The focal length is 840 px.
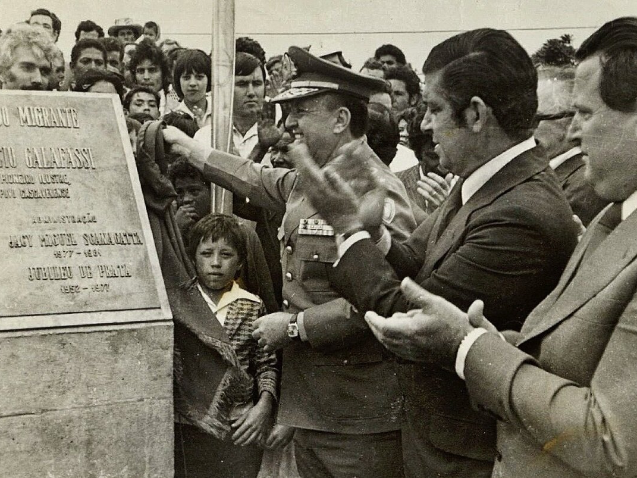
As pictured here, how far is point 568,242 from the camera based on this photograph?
2.40m

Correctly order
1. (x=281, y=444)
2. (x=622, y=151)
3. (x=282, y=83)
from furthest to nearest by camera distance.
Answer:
(x=282, y=83) → (x=281, y=444) → (x=622, y=151)

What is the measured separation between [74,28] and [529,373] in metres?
4.24

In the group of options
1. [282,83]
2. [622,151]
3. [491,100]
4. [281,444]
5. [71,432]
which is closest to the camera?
[622,151]

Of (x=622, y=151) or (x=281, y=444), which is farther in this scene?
(x=281, y=444)

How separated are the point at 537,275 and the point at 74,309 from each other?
64.6 inches

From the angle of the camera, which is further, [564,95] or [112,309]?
[564,95]

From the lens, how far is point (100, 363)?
3.03 meters

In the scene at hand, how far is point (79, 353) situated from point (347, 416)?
3.50ft

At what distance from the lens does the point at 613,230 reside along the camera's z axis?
76.7 inches

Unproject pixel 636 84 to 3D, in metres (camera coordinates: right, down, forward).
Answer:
(0.70, -0.34, 1.87)

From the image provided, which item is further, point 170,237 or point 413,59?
point 413,59

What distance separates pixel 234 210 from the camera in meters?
4.36

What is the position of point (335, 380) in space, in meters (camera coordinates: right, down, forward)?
(0.07, 0.56, 3.35)

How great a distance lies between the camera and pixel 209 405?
3.46 metres

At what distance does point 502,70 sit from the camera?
2472mm

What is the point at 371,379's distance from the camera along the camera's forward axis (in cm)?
334

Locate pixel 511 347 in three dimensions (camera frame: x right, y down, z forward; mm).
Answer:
(429, 242, 1877)

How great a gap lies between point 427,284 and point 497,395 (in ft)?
1.89

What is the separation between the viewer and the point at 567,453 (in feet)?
5.83

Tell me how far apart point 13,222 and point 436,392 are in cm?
165

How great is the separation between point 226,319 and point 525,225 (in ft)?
5.73

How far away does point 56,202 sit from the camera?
3.16 meters
